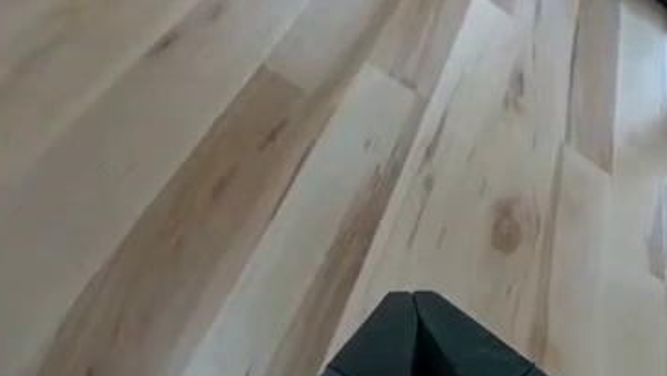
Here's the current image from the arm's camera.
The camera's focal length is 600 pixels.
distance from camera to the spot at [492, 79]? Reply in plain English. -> About 38.5 centimetres.
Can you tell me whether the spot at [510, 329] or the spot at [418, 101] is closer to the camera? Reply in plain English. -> The spot at [510, 329] is closer to the camera.
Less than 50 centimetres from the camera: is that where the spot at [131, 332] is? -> Yep
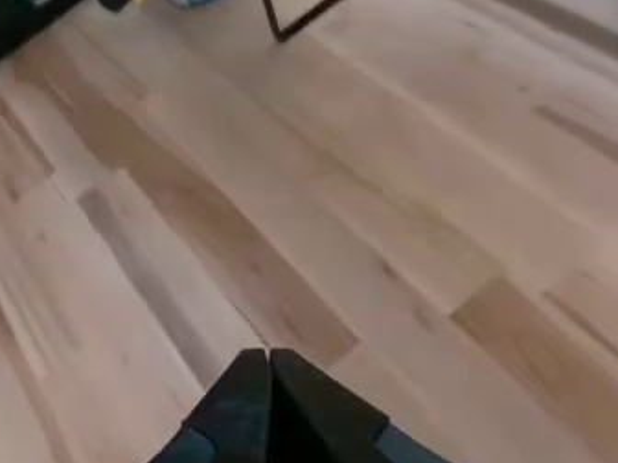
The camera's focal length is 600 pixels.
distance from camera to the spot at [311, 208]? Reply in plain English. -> About 39.8 centimetres.
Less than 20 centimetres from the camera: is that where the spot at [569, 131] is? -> Nope
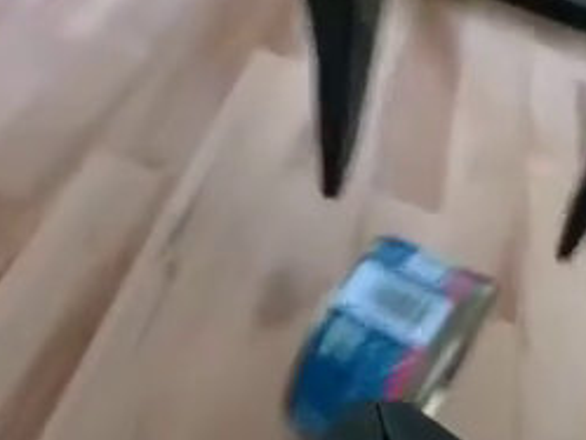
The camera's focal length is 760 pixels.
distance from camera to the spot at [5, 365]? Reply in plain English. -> About 28.0 centimetres.
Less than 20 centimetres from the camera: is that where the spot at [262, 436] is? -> Nope
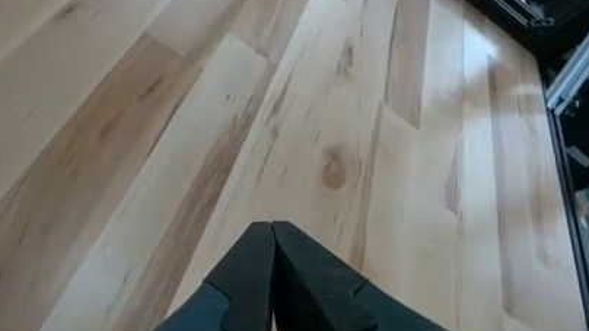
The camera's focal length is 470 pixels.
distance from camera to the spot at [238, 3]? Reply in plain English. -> About 35.6 centimetres.
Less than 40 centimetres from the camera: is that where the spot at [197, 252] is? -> Yep
